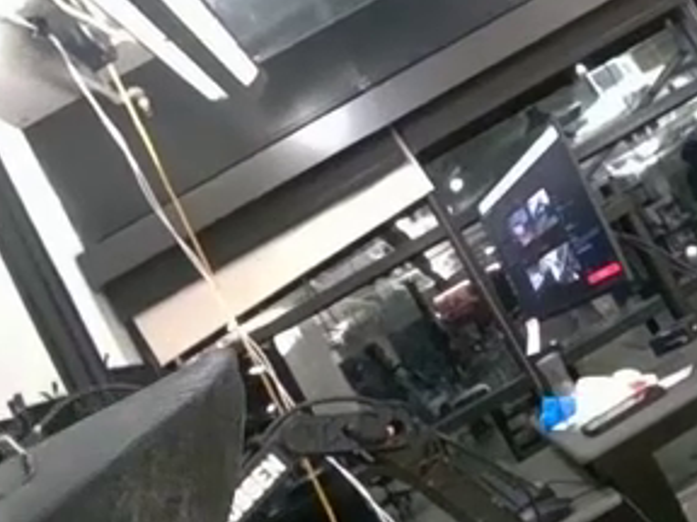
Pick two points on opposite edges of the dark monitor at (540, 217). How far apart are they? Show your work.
True span ≈ 30.8 cm
Edge pixels: (516, 165), (581, 303)
Span in the image = √((581 - 516)² + (303 - 165)²) = 153 px
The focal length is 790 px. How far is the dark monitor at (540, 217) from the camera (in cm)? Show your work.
Depth = focal length · true span / span in the image = 790 · 30.8 / 153 = 159.0 cm
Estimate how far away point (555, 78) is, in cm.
359.9
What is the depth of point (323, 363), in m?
3.64
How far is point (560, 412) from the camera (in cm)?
153.4
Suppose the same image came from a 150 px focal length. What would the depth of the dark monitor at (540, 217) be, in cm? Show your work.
Depth = focal length · true span / span in the image = 150 · 30.8 / 153 = 30.2 cm
